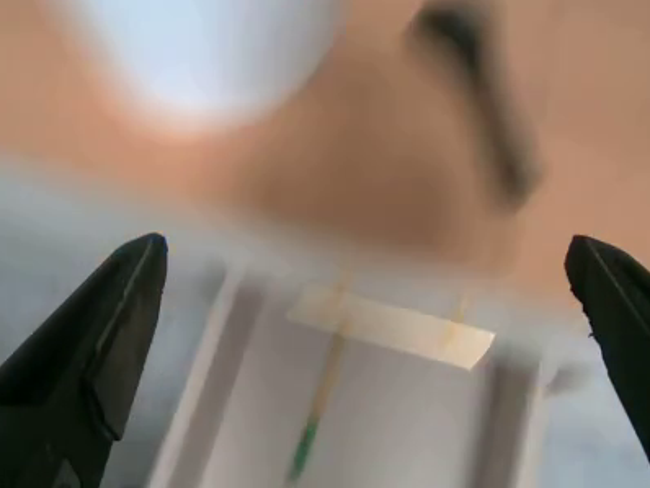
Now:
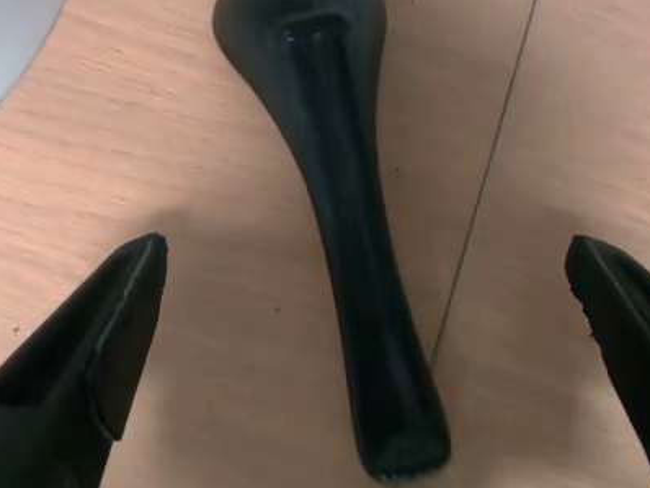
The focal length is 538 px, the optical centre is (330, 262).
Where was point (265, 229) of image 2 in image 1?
[432, 122]
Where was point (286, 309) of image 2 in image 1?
[446, 157]
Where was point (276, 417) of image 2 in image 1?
[447, 202]
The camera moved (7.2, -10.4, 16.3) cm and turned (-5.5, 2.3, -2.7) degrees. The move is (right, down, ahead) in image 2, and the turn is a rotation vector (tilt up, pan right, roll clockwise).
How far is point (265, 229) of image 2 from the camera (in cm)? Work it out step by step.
Match in image 1: (432, 122)
Lens distortion: small
Corrected for the turn = (432, 122) rotated by (5.5, -2.3, 2.7) degrees = (420, 71)
Shift in y = 71 - 229 = -158 px
Pixels from centre = 71 - 262 = -191 px
Depth = (focal length * move down - pixels from centre * move ahead) / shift = (538 * (-10.4) - (-191) * 16.3) / (-158) = (-5595.2 - (-3113.3)) / (-158) = -2481.9 / (-158) = 15.7 cm
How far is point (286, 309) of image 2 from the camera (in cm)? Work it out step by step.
Match in image 1: (446, 157)
Lens distortion: small
Corrected for the turn = (446, 157) rotated by (5.5, -2.3, 2.7) degrees = (432, 109)
Shift in y = 109 - 309 = -200 px
Pixels from centre = 109 - 262 = -153 px
Depth = (focal length * move down - pixels from centre * move ahead) / shift = (538 * (-10.4) - (-153) * 16.3) / (-200) = (-5595.2 - (-2493.9)) / (-200) = -3101.3 / (-200) = 15.5 cm
